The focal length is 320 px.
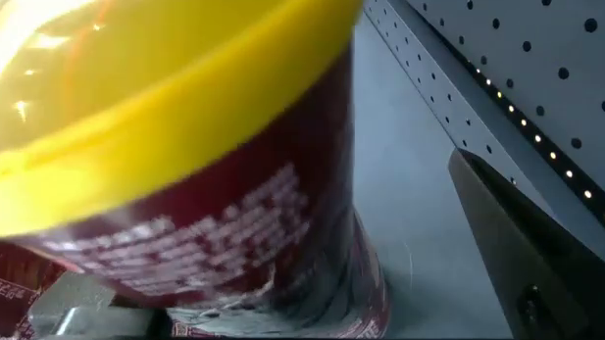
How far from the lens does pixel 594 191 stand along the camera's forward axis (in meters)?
0.156

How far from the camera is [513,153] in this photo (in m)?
0.183

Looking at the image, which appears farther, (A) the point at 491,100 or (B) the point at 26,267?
(A) the point at 491,100

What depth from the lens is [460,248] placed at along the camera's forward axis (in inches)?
8.04

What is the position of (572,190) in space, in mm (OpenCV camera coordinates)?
(137, 11, 164)

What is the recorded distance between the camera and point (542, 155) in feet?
0.578

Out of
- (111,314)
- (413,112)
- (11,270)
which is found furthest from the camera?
(413,112)

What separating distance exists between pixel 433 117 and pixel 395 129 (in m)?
0.032

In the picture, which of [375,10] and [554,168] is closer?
[554,168]

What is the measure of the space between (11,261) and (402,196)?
211 mm

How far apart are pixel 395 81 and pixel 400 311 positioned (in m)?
0.194

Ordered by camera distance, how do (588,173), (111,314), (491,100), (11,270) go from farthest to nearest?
1. (491,100)
2. (588,173)
3. (11,270)
4. (111,314)

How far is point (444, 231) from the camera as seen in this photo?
21.2 cm

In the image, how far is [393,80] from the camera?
0.293 meters

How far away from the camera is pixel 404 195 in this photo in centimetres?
23.2

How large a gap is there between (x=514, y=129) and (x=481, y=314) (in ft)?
0.358

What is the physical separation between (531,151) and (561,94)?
3.3 centimetres

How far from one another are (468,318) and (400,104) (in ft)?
0.560

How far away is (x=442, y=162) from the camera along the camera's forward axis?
0.238 metres

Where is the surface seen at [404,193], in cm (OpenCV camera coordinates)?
(7.4, 1.7, 23.3)

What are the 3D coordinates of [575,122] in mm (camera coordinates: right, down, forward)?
(134, -23, 158)

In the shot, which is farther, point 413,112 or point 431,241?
point 413,112

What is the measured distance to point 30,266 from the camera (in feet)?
0.323
